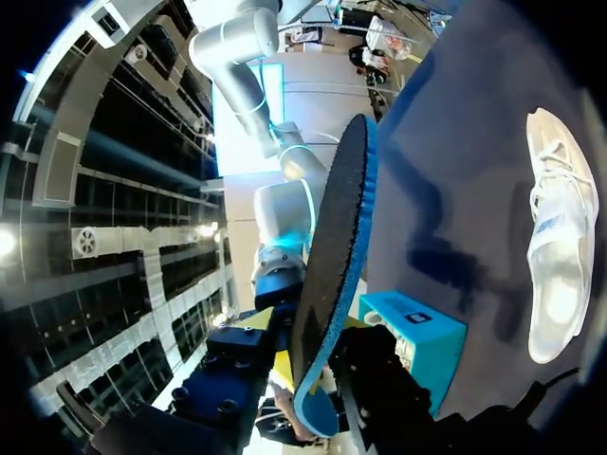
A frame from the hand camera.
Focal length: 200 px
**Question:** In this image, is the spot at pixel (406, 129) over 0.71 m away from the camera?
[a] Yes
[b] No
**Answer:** [b]

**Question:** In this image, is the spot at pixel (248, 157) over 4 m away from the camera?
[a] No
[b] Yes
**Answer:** [a]

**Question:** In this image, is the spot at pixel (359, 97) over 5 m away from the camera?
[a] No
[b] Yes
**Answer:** [a]

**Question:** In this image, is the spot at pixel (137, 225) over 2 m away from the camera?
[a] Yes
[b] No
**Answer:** [a]

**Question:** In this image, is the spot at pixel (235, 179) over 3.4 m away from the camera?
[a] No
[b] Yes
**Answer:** [a]

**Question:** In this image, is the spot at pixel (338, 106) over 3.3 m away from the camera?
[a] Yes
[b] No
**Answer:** [b]

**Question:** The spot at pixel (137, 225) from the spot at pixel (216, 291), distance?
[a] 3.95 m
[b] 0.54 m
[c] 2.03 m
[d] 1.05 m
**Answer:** [a]

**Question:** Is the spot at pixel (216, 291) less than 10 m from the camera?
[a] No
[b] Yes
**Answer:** [b]

